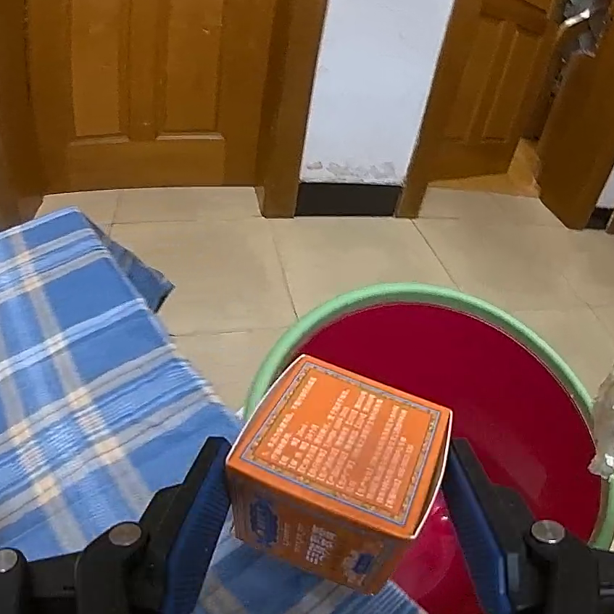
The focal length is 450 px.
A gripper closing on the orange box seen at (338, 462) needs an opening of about 4.7 cm.
